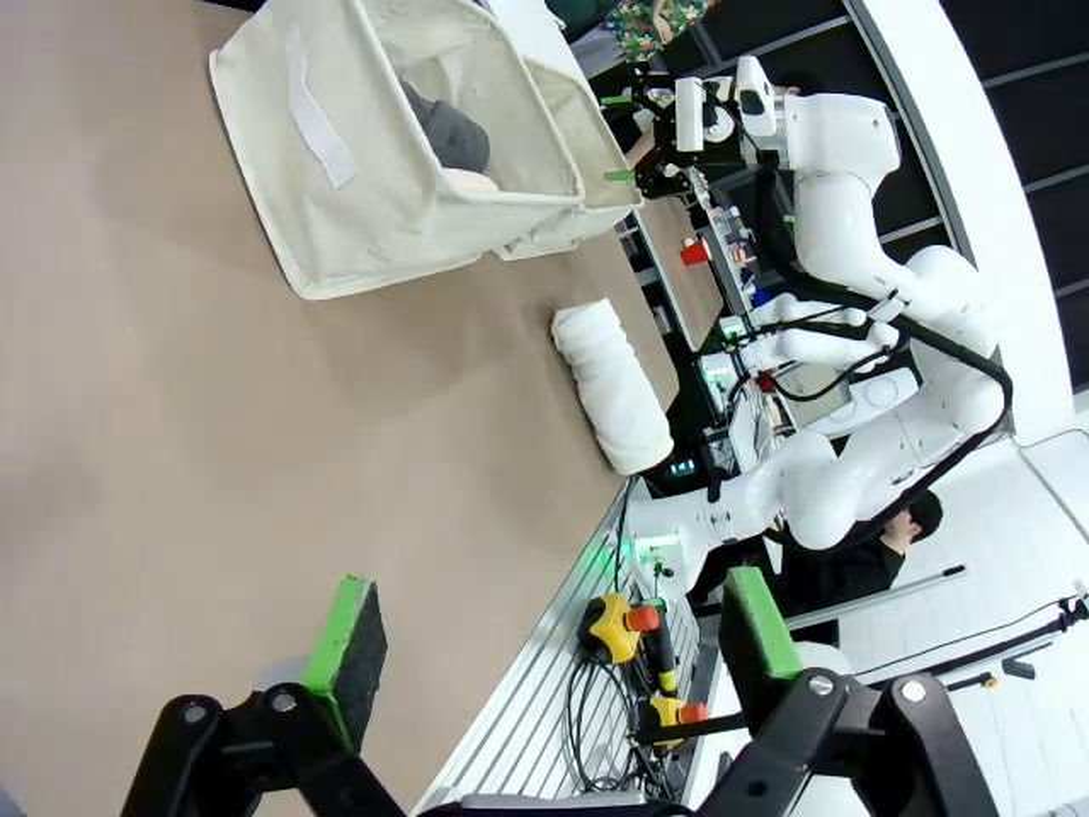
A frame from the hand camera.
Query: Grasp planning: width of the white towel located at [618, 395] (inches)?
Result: 3.2 in.
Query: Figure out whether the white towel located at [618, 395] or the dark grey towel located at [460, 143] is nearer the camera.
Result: The dark grey towel.
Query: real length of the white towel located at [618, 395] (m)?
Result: 0.209 m.
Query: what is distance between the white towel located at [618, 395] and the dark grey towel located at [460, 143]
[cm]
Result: 33.6 cm.
